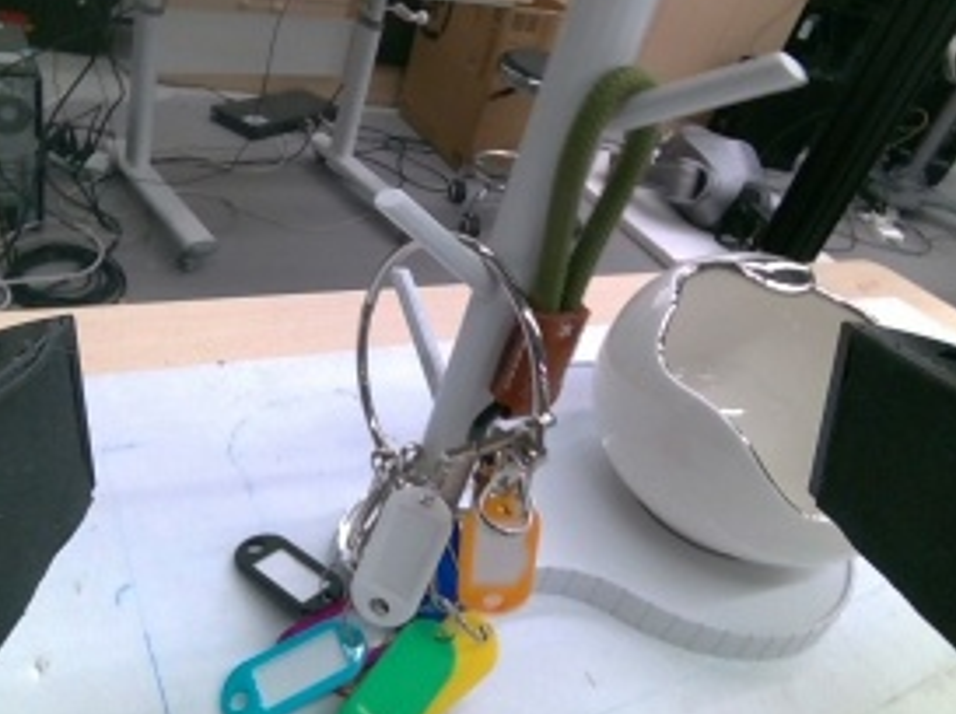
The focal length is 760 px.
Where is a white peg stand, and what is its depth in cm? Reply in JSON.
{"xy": [544, 152], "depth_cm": 19.3}
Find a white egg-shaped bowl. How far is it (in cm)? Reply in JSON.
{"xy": [702, 428], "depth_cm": 27.5}
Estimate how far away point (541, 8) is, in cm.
223.3
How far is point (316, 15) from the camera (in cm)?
189.8
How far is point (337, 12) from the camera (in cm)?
191.6
